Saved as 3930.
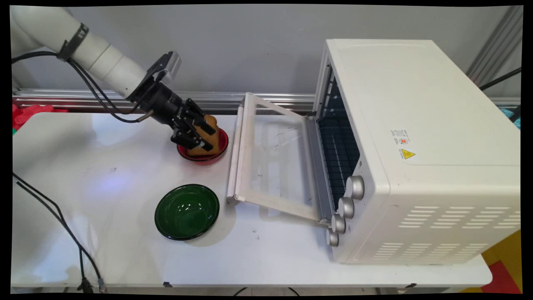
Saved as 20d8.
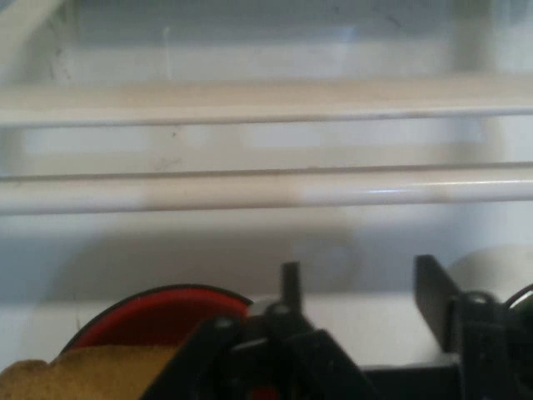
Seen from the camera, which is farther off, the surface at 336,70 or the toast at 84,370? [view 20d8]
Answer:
The surface at 336,70.
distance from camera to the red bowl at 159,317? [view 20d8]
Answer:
0.296 meters.
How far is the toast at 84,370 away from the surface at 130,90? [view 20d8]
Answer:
0.146 meters.
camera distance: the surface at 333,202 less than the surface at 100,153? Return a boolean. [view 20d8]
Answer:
True
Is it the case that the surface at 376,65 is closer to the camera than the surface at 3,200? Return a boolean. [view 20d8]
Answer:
False
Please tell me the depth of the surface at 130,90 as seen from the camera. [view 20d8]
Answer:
0.237 meters.
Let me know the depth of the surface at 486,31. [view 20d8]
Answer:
0.435 meters.
